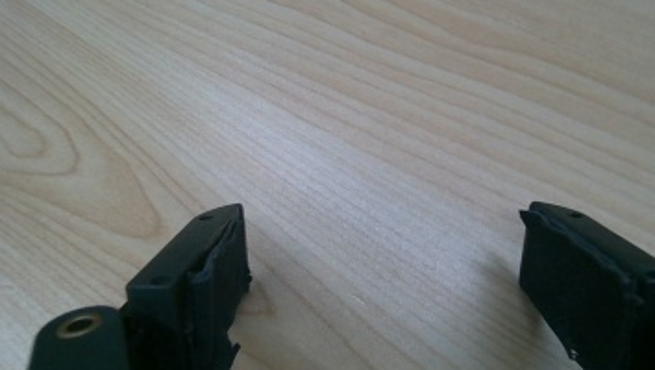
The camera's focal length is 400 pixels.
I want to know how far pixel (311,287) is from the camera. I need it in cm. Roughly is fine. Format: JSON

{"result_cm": 11}

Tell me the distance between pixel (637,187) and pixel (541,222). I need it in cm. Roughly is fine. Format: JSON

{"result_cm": 7}

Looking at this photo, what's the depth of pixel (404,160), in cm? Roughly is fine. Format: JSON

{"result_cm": 13}

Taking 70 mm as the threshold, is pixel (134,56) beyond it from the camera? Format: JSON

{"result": true}

